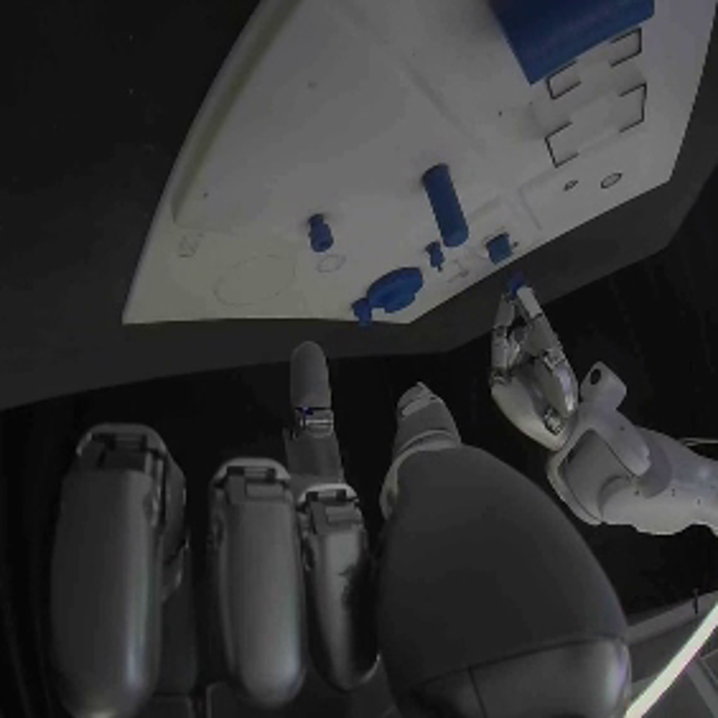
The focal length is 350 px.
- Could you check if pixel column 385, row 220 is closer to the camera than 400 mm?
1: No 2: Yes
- 2
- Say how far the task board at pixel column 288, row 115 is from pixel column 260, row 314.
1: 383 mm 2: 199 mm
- 2
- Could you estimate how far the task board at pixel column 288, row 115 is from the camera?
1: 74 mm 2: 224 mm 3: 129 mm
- 3
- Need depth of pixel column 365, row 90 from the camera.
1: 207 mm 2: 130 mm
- 2
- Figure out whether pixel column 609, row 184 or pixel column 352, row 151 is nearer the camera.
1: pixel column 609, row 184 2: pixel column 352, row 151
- 2
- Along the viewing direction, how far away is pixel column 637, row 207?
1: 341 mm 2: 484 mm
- 1
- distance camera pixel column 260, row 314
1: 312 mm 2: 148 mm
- 1
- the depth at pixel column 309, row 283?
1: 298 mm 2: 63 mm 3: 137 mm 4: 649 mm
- 1
